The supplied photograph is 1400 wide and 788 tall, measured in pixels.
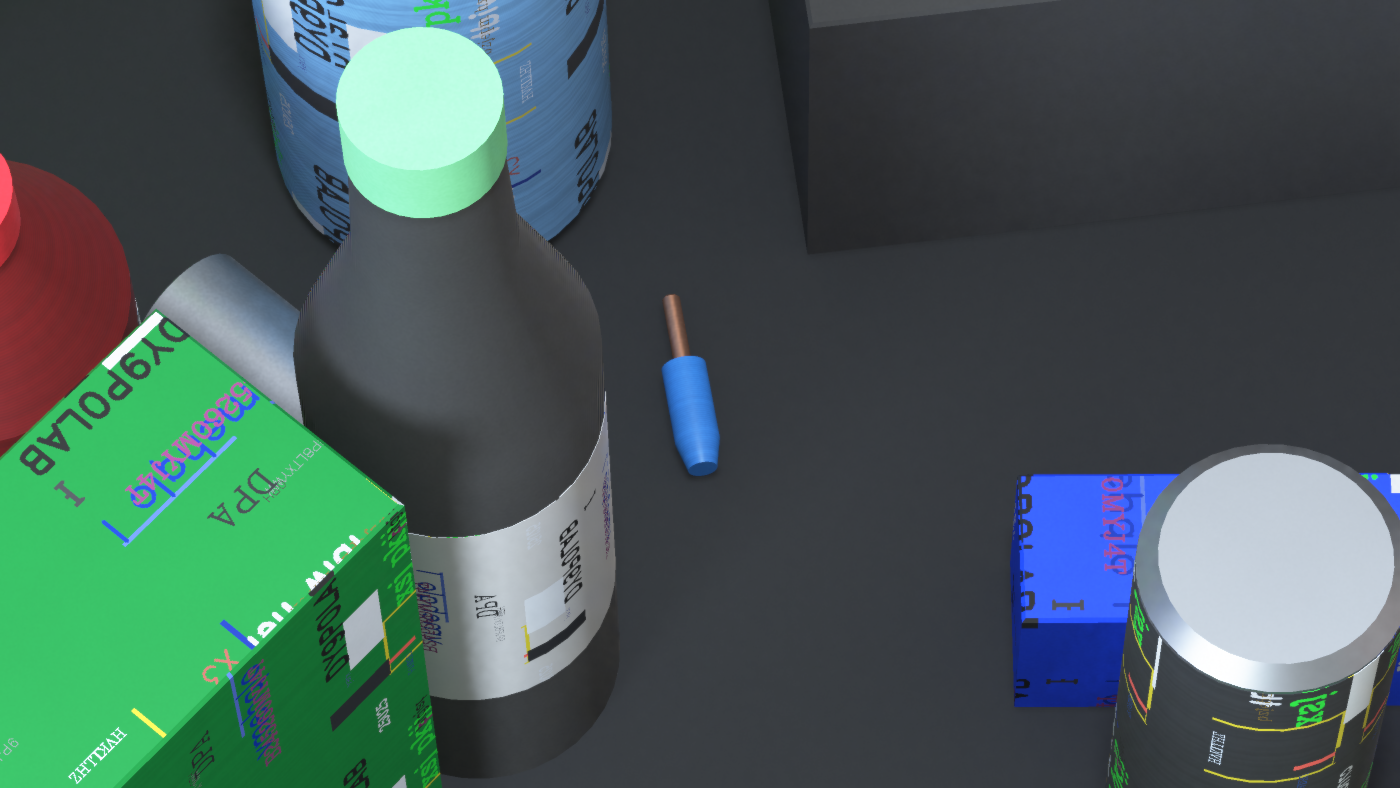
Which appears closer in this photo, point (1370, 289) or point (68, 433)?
point (68, 433)

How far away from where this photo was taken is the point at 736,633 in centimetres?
118.5

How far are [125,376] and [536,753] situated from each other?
0.17 meters

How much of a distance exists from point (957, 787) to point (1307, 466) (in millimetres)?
149

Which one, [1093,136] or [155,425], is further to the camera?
[1093,136]

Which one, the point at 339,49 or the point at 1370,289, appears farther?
the point at 1370,289

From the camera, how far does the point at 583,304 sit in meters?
1.06

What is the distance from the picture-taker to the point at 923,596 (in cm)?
118.9

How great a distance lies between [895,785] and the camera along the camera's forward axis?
116.8 cm

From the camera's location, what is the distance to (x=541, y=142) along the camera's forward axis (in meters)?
1.19

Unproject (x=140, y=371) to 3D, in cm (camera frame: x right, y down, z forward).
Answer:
(-10.6, -0.4, 103.5)

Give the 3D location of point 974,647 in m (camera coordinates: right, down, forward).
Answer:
(0.059, 0.055, 1.183)

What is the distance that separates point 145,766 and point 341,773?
0.09 metres

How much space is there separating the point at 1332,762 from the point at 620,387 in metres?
0.21

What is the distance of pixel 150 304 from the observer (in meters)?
1.23

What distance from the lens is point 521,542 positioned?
107.7 cm

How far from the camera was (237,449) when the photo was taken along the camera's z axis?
102.6 centimetres
